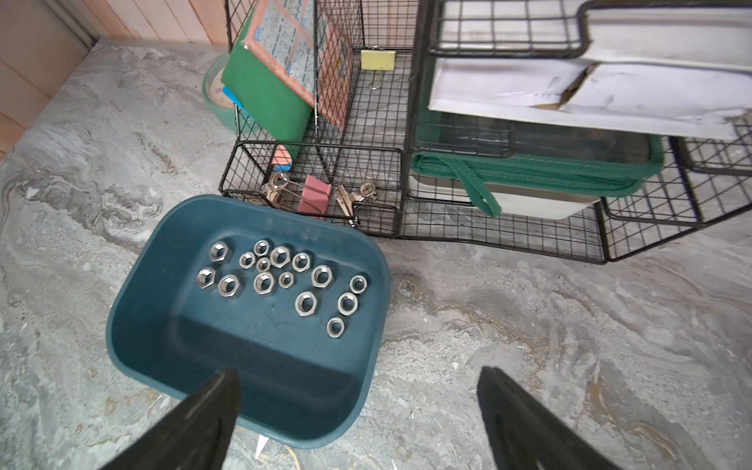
gripper to the silver nut seen at (x=231, y=288): go left or go right? Answer: Left
With 11 inches more along my pointing direction, would I still be short of the silver nut seen at (x=231, y=288)? Answer: No
